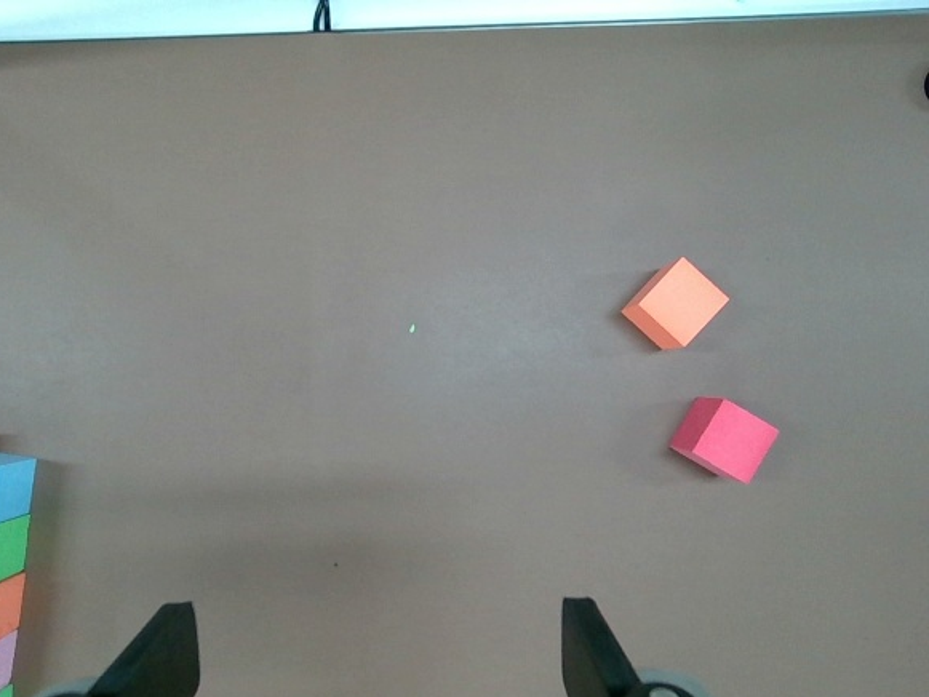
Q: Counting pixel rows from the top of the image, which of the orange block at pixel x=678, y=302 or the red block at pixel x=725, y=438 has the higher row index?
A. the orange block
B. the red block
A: B.
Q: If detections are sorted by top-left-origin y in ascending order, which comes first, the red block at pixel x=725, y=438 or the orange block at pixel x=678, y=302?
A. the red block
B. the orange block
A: B.
